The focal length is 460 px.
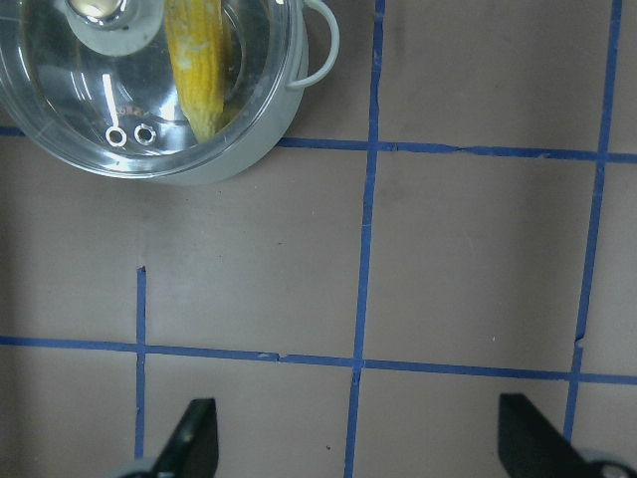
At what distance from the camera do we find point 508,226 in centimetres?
48.4

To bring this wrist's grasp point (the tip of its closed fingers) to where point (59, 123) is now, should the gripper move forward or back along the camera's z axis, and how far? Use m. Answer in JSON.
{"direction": "forward", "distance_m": 0.207}

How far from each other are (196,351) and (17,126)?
312mm

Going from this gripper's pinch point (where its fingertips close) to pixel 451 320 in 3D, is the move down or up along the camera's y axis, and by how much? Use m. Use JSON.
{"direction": "down", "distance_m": 0.028}

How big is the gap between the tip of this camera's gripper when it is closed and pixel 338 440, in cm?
39.6

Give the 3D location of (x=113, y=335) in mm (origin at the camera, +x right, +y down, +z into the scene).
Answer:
(-230, 106, 517)

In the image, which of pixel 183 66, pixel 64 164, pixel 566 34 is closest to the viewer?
pixel 183 66

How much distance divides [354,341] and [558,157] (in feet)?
0.940

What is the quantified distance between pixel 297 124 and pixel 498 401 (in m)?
0.370

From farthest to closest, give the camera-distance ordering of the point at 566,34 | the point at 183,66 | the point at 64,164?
the point at 64,164 → the point at 566,34 → the point at 183,66

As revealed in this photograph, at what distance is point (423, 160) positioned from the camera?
48.2cm

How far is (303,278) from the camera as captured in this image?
50.1 centimetres

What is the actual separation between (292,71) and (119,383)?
392 millimetres

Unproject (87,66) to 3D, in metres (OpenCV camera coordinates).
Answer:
(-0.213, -0.160, 0.423)

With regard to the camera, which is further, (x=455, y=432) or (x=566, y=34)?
(x=455, y=432)

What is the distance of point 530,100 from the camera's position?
46.9cm

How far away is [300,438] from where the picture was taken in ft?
1.709

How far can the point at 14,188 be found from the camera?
1.660ft

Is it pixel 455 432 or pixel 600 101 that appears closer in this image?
pixel 600 101

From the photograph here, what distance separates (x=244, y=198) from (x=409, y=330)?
22.8 centimetres

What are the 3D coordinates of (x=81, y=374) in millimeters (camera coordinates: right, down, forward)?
(-271, 152, 523)

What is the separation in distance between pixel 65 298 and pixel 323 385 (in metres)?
0.305

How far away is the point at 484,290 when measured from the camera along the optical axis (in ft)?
1.617

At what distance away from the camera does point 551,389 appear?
1.642 feet

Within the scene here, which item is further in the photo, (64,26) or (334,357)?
(334,357)

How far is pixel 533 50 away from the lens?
18.26 inches

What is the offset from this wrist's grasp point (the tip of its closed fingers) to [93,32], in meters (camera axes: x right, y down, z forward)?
(-0.164, -0.198, 0.149)
